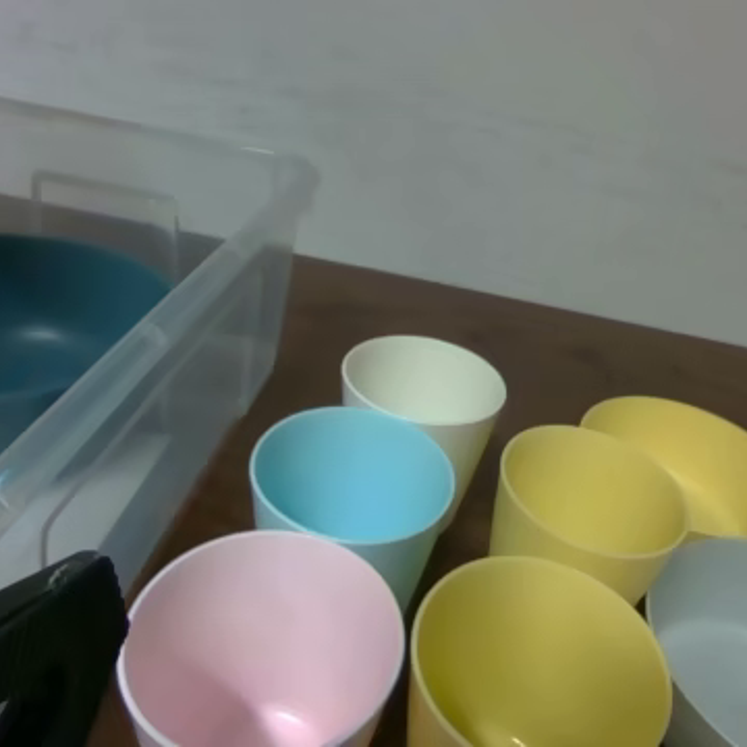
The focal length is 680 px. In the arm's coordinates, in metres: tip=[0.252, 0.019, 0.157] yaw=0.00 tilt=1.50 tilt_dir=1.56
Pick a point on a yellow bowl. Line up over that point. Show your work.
Yellow bowl: at (737, 480)
Going straight down, the gripper lands: below the image
Gap right in the image ≈ 0.196 m
Gap up in the image ≈ 0.248 m
Image right, in the arm's axes = (cos(yaw), sin(yaw)) = (cos(0.00), sin(0.00)) = (1.000, 0.000)
Image up, in the arm's axes = (-sin(yaw), cos(yaw)) = (0.000, 1.000)
Move = gap right · image right + gap up · image up = 0.196 · (1.000, 0.000) + 0.248 · (0.000, 1.000) = (0.196, 0.248) m
Goal = tip + move = (0.252, 0.019) + (0.196, 0.248) = (0.448, 0.267) m
Length of the move = √(0.196² + 0.248²) = 0.316 m
Lined up before the move (within 0.02 m)? 0.316 ≥ 0.02, so no
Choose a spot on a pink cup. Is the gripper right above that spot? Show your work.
Pink cup: at (262, 650)
Going straight down, the gripper lands: below the image
Gap right in the image ≈ -0.045 m
Gap up in the image ≈ 0.093 m
Image right, in the arm's axes = (cos(yaw), sin(yaw)) = (cos(0.00), sin(0.00)) = (1.000, 0.000)
Image up, in the arm's axes = (-sin(yaw), cos(yaw)) = (0.000, 1.000)
Move = gap right · image right + gap up · image up = -0.045 · (1.000, 0.000) + 0.093 · (0.000, 1.000) = (-0.045, 0.093) m
Goal = tip + move = (0.252, 0.019) + (-0.045, 0.093) = (0.207, 0.112) m
Length of the move = √((-0.045)² + 0.093²) = 0.103 m
Lined up (within 0.02 m)? 0.103 ≥ 0.02, so no
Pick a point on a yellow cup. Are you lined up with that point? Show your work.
Yellow cup: at (590, 505)
Going straight down, the gripper lands: below the image
Gap right in the image ≈ 0.087 m
Gap up in the image ≈ 0.177 m
Image right, in the arm's axes = (cos(yaw), sin(yaw)) = (cos(0.00), sin(0.00)) = (1.000, 0.000)
Image up, in the arm's axes = (-sin(yaw), cos(yaw)) = (0.000, 1.000)
Move = gap right · image right + gap up · image up = 0.087 · (1.000, 0.000) + 0.177 · (0.000, 1.000) = (0.087, 0.177) m
Goal = tip + move = (0.252, 0.019) + (0.087, 0.177) = (0.339, 0.196) m
Length of the move = √(0.087² + 0.177²) = 0.197 m
Lined up (within 0.02 m)? 0.197 ≥ 0.02, so no
